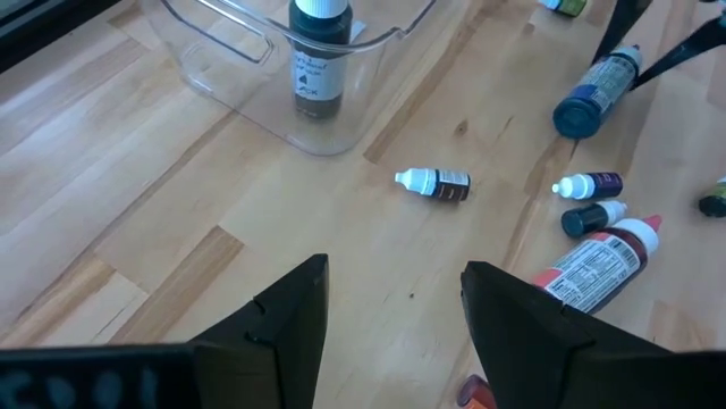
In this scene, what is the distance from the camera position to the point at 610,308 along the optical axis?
23.9 centimetres

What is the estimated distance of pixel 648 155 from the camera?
0.975 ft

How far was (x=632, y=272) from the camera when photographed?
21.7cm

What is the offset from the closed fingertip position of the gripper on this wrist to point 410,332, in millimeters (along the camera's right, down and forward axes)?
(16, 54, 106)

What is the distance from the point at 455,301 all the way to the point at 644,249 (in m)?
0.121

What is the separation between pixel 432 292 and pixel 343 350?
2.53 inches

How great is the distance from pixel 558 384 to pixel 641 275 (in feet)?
0.803

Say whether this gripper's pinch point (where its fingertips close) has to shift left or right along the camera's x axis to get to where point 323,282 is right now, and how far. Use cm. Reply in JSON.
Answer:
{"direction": "left", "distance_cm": 2.0}

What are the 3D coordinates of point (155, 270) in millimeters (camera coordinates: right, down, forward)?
(-121, 36, 210)

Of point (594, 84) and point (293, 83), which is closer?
point (293, 83)

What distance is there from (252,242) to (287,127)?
3.41 inches

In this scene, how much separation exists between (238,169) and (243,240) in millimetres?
49

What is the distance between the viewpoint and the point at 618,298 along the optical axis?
0.795 feet

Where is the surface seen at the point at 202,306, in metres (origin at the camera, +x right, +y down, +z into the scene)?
(-0.092, 0.055, 0.206)

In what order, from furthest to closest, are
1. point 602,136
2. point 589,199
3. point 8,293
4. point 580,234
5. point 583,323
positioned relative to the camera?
point 602,136 > point 589,199 > point 580,234 > point 8,293 > point 583,323

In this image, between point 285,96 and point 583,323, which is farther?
point 285,96

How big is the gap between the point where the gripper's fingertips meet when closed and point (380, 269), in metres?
0.120

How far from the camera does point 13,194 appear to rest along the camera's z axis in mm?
216

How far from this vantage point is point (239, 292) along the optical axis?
21.1cm

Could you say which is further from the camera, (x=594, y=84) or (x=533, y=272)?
(x=594, y=84)

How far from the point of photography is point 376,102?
280mm

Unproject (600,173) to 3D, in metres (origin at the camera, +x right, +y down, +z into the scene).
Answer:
(0.169, -0.025, 0.263)

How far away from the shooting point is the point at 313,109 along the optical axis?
9.97 inches

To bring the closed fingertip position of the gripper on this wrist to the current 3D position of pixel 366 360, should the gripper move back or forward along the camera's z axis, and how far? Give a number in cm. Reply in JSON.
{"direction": "forward", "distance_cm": 9.7}

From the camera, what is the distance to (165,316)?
7.91 inches

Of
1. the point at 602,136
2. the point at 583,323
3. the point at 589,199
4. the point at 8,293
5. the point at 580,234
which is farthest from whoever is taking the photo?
the point at 602,136
